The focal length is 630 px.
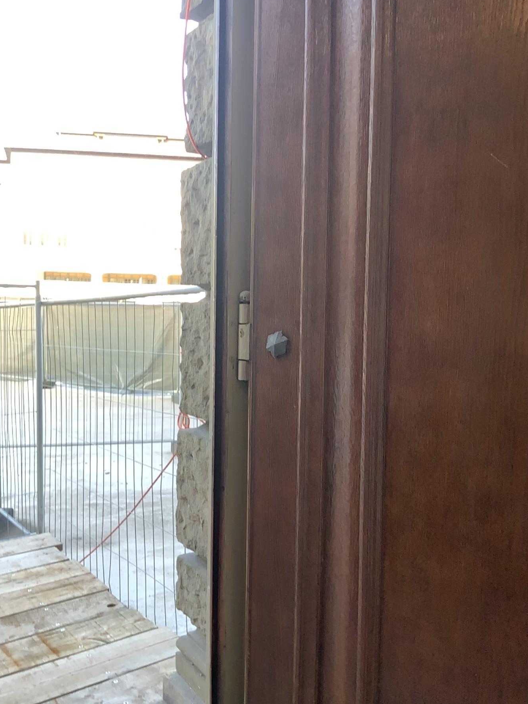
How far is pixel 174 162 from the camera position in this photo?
2.46 metres

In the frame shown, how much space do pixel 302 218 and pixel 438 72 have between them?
1.40 ft

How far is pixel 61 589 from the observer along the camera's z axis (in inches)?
140

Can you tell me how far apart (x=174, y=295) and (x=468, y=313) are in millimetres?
1406

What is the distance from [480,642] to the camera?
1347 mm

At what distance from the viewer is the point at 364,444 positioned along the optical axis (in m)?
1.44

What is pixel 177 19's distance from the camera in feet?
7.81

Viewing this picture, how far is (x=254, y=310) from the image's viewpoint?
159 cm

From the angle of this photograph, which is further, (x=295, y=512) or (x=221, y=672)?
(x=221, y=672)

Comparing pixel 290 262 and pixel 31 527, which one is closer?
pixel 290 262

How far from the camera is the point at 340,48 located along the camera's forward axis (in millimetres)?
1422

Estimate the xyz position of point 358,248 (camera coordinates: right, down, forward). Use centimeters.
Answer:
(21, -23, 143)

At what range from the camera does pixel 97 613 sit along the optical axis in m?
3.31

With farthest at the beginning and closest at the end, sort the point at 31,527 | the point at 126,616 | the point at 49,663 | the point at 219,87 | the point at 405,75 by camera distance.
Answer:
1. the point at 31,527
2. the point at 126,616
3. the point at 49,663
4. the point at 219,87
5. the point at 405,75

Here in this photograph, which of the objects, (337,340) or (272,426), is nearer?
(337,340)

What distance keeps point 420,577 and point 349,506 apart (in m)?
0.21

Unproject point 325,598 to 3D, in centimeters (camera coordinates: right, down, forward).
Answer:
(15, 58, 151)

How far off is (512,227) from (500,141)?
0.58 ft

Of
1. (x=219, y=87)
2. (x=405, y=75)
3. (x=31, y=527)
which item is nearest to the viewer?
(x=405, y=75)

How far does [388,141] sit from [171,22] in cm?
144

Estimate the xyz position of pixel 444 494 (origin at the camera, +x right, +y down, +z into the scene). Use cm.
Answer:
(39, 31, 137)

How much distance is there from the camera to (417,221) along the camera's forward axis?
4.52 ft

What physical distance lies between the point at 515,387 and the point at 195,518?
147 cm
